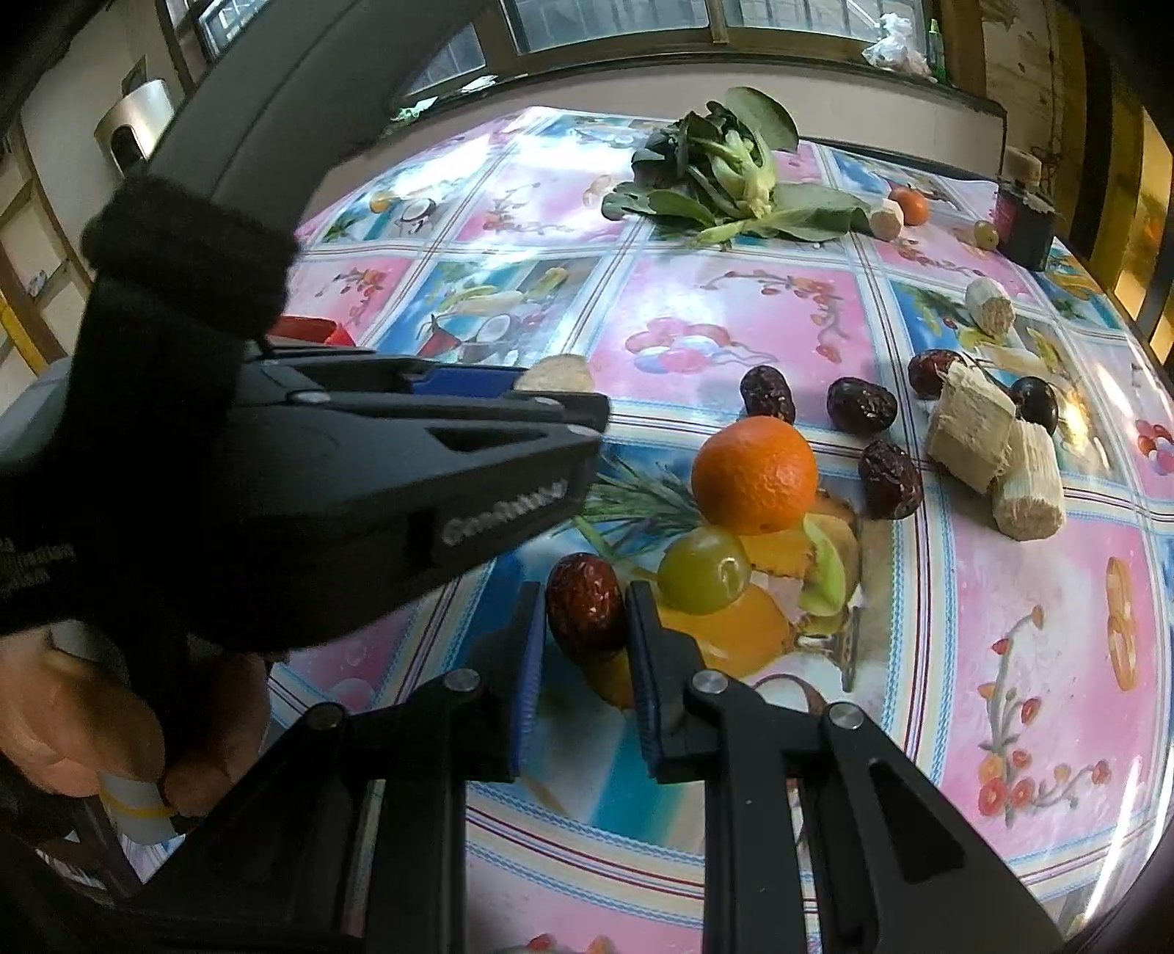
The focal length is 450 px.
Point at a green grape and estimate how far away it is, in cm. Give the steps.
Position in the image: (703, 574)
Edge pixels: (660, 593), (744, 551)
Apparent size = √((744 − 660)² + (593 − 551)²) = 94 px
True size ≈ 2.3 cm
Depth = focal length × true size / apparent size = 450 × 2.3 / 94 = 11.0 cm
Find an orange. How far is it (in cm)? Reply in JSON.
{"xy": [756, 475], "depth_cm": 10.3}
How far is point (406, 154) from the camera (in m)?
1.00
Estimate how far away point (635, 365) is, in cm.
17.3
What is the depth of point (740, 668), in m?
0.10
